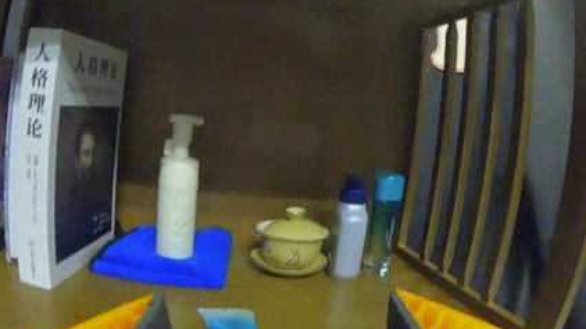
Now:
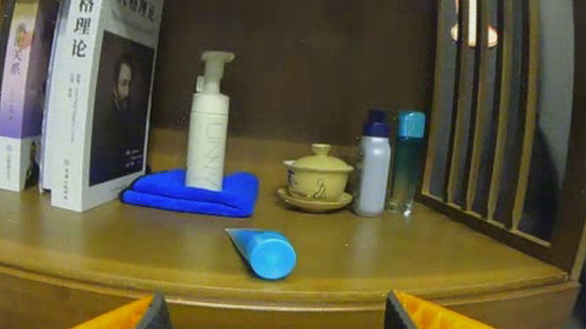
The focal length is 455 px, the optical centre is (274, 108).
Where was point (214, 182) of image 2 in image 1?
[185, 249]
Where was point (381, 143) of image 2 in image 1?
[357, 210]
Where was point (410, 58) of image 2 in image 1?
[391, 108]
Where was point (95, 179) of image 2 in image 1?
[61, 255]
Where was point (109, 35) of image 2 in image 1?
[66, 109]
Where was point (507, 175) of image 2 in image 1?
[488, 239]
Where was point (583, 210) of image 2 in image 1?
[561, 302]
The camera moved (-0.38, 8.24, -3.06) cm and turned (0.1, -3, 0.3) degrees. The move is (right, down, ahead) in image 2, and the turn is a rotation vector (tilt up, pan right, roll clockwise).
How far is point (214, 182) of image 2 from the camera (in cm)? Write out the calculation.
Match in image 1: (185, 249)
Lens distortion: too large to triangulate
Estimated depth ≈ 50.5 cm
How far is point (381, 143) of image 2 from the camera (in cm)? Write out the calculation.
Match in image 1: (357, 210)
Lens distortion: too large to triangulate
Estimated depth ≈ 51.0 cm
